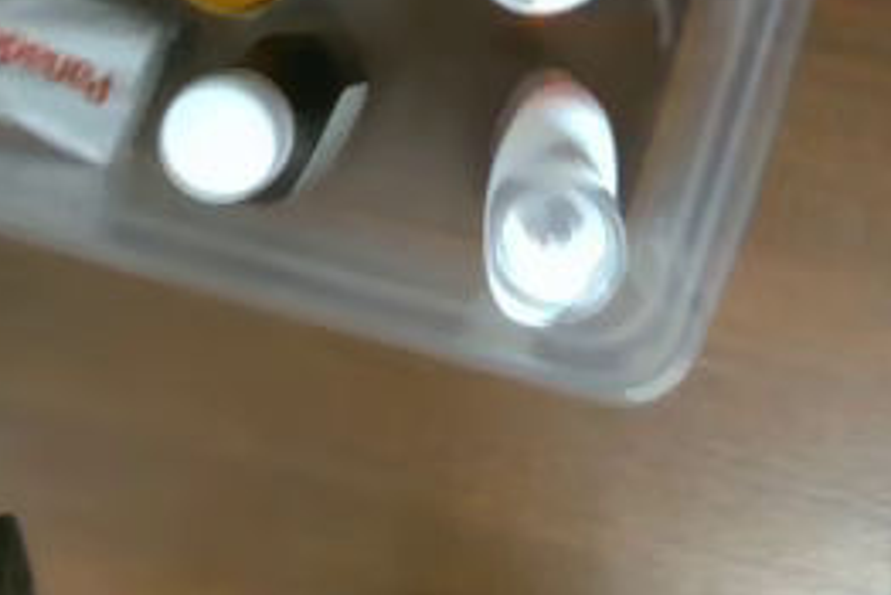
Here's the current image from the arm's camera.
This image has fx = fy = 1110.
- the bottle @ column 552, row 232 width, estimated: 2.9 cm
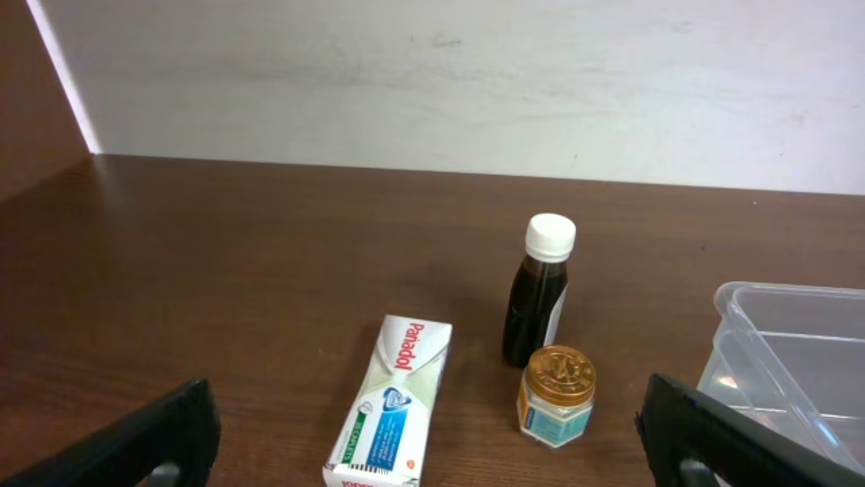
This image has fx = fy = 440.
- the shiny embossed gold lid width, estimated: 3.9 cm
